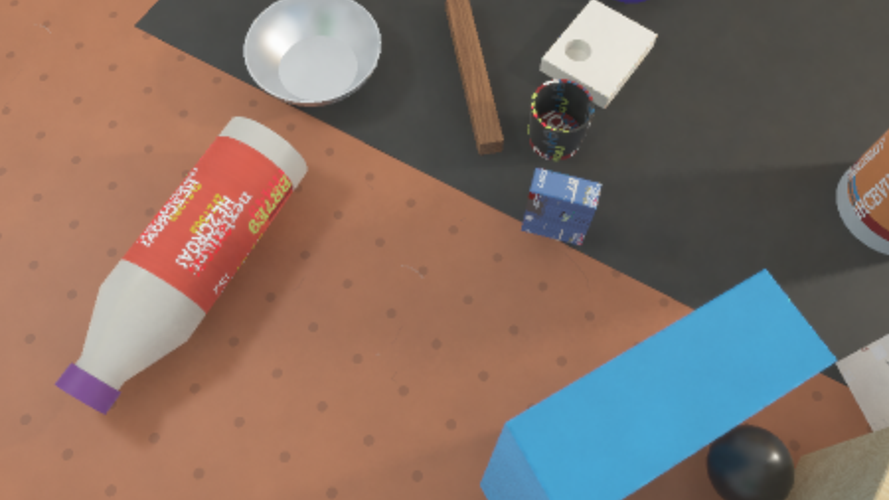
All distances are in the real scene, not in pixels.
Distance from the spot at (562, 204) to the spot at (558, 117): 9 centimetres
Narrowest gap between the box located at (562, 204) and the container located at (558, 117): 4 centimetres
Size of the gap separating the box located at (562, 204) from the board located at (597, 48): 9 centimetres
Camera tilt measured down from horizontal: 68°
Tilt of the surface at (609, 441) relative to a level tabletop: 0°
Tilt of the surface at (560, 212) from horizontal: 90°
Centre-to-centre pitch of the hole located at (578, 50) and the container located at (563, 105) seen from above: 6 centimetres
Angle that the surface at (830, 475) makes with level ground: 90°
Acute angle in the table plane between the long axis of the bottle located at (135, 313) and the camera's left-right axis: 61°
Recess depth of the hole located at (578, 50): 1 centimetre
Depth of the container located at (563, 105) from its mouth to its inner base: 3 centimetres
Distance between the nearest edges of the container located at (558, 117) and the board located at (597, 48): 2 centimetres
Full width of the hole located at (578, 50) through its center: 2 centimetres
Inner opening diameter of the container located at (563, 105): 4 centimetres
